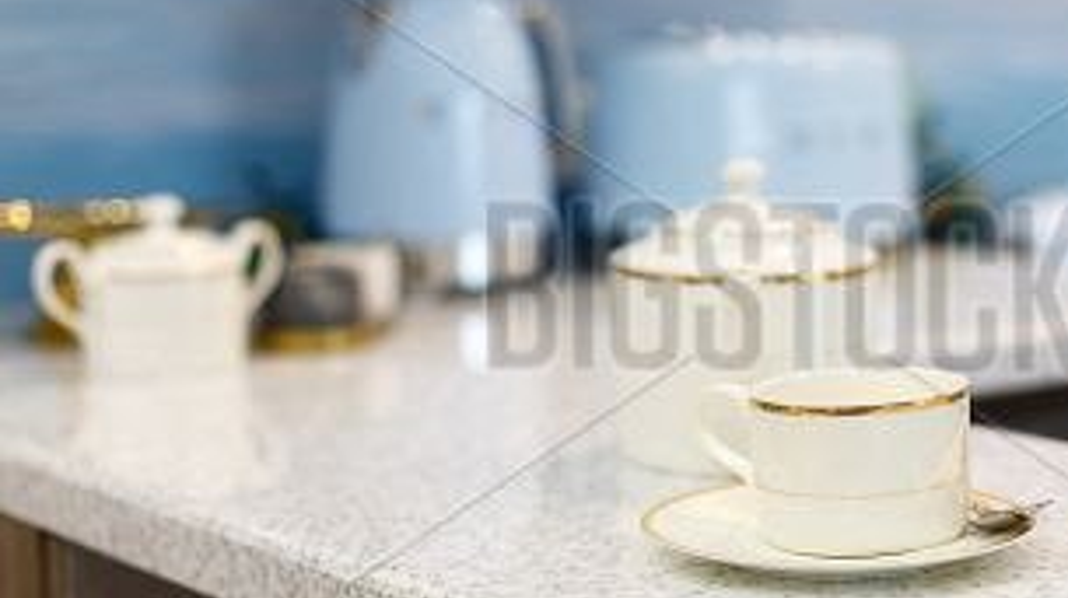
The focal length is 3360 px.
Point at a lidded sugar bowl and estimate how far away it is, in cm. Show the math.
Location: (726, 309)
Opposite edges: (618, 414), (828, 222)
Apparent size = √((828 − 618)² + (414 − 222)²) = 285 px
True size ≈ 12.9 cm
Distance from the camera = focal length × true size ÷ apparent size = 3360 × 12.9 ÷ 285 = 152.1 cm
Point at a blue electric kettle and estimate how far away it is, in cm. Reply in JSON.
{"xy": [449, 120], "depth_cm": 217.6}
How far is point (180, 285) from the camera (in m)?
1.86
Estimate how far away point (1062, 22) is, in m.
2.94
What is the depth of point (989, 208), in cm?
281.0
